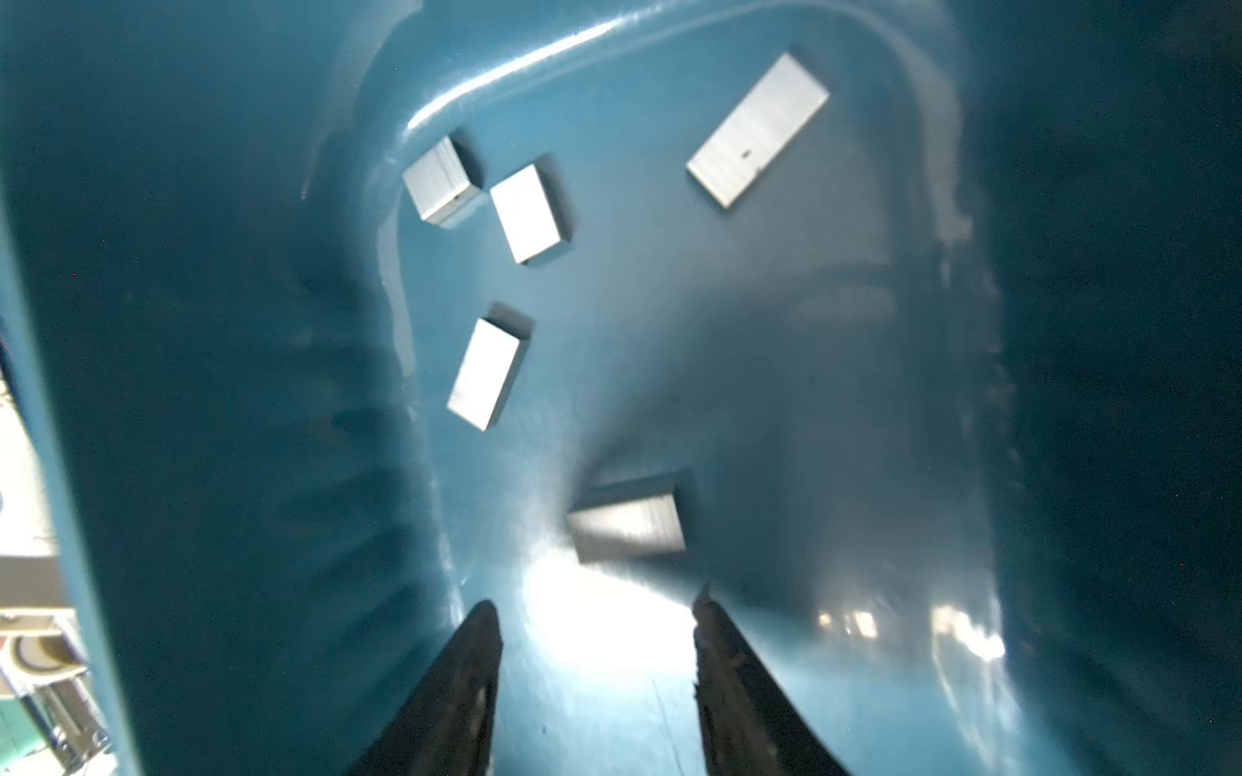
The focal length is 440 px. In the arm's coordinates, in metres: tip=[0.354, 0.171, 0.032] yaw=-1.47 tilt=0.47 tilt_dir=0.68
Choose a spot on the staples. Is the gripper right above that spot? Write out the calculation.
Staples: pixel (625, 528)
Where the gripper would land: (610, 586)
Error right in the image ~ 0.005 m
Error up in the image ~ 0.016 m
Image right, in the arm's axes = (cos(yaw), sin(yaw)) = (cos(-1.47), sin(-1.47)) = (0.101, -0.995)
Image up, in the arm's axes = (-sin(yaw), cos(yaw)) = (0.995, 0.101)
Move = error right * image right + error up * image up = 0.005 * (0.101, -0.995) + 0.016 * (0.995, 0.101) = (0.016, -0.003) m
Target = tip + move = (0.354, 0.171) + (0.016, -0.003) = (0.370, 0.168) m
Length of the move = sqrt(0.016**2 + (-0.003)**2) = 0.016 m
Lined up (within 0.02 m)? 0.016 < 0.02, so yes
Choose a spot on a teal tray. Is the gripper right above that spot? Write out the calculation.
Teal tray: pixel (202, 337)
Where the gripper would land: (610, 586)
Error right in the image ~ -0.072 m
Error up in the image ~ 0.059 m
Image right, in the arm's axes = (cos(yaw), sin(yaw)) = (cos(-1.47), sin(-1.47)) = (0.101, -0.995)
Image up, in the arm's axes = (-sin(yaw), cos(yaw)) = (0.995, 0.101)
Move = error right * image right + error up * image up = -0.072 * (0.101, -0.995) + 0.059 * (0.995, 0.101) = (0.051, 0.078) m
Target = tip + move = (0.354, 0.171) + (0.051, 0.078) = (0.405, 0.249) m
Length of the move = sqrt(0.051**2 + 0.078**2) = 0.093 m
Lined up (within 0.02 m)? 0.093 >= 0.02, so no
